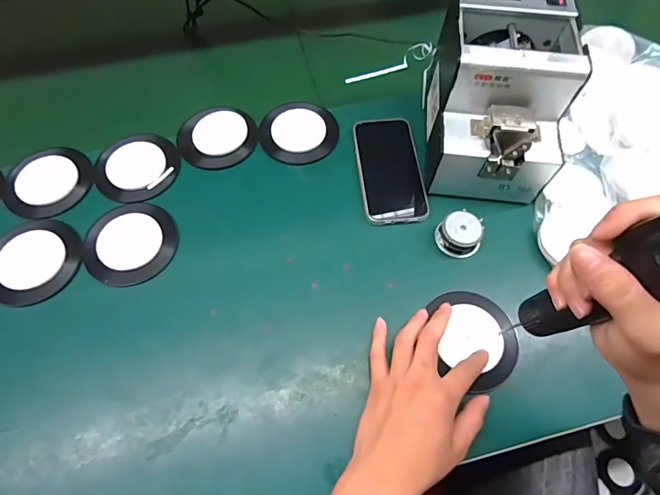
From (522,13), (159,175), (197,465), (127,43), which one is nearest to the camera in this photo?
(197,465)

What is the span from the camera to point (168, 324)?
0.428 metres

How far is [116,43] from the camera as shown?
2.962 ft

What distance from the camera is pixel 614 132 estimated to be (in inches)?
19.90

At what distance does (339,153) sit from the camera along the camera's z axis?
51.5 centimetres

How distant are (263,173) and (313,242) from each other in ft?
0.366

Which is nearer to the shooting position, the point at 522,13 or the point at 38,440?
the point at 38,440

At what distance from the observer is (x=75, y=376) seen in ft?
1.323

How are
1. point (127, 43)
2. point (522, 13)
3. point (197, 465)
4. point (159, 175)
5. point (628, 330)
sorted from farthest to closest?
point (127, 43)
point (159, 175)
point (522, 13)
point (197, 465)
point (628, 330)

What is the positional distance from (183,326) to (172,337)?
0.59 inches

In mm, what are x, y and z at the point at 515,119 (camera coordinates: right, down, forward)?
(186, -129, 414)

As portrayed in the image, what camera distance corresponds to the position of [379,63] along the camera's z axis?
60.3 cm

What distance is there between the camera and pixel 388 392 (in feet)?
1.208

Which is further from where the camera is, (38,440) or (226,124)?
(226,124)

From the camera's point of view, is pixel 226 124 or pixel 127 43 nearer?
pixel 226 124

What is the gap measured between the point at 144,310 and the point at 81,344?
0.067 meters

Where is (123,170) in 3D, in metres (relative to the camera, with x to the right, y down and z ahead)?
(-0.250, -0.093, 0.498)

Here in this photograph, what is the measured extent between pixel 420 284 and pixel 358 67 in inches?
13.52

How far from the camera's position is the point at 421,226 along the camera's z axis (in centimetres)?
47.5

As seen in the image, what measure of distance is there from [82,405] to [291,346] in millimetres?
204

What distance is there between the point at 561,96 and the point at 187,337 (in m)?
0.459

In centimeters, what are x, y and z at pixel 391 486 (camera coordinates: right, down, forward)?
(4.7, 18.3, 31.6)

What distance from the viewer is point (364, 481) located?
32.0cm
